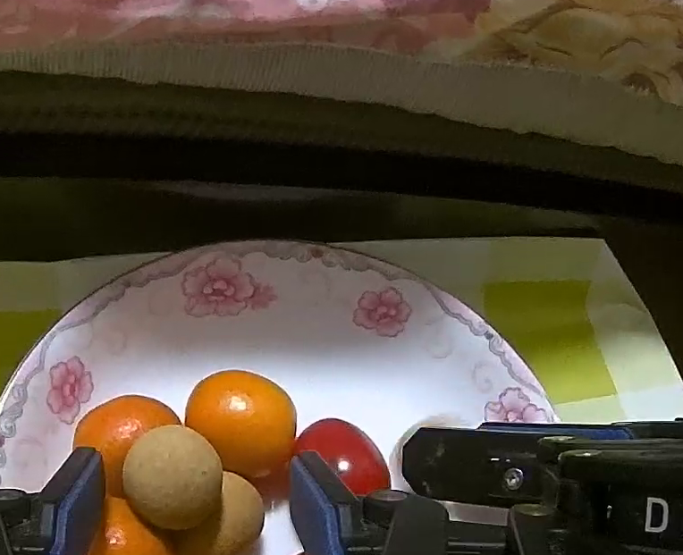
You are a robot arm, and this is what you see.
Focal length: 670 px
**Please report the distance between the lens and point [400, 56]. (in millimetres)**
214 millimeters

**Range to point [403, 517], in millimetres?**
101 millimeters

**how far is it point [400, 56] to point [215, 107]
(in millimetres)**
67 millimeters

**Is point [348, 542] farther from the camera than point [215, 107], or is it the other way around?**
Point [215, 107]

**What's nearer the camera in this picture, point [494, 440] or point [156, 91]?**
Point [494, 440]

**How far off is point [348, 542] from point [494, 440], in millimetres?**
64 millimeters

**How far from the camera would you say point [240, 264] is, in millimetres?**
234 millimeters

